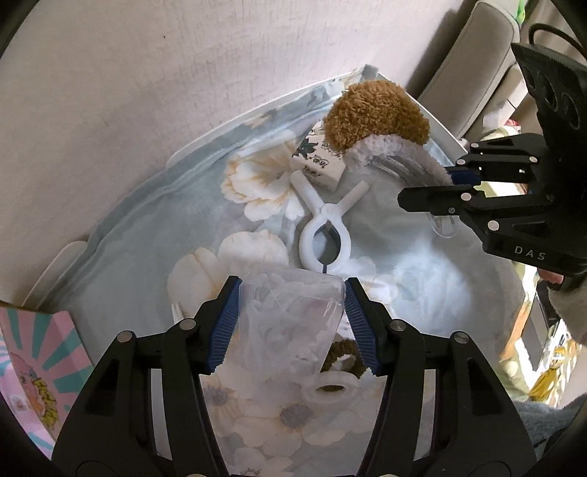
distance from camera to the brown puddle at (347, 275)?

There isn't a brown puddle in this view.

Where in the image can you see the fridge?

I can't find the fridge in this picture.

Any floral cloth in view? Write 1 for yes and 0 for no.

1

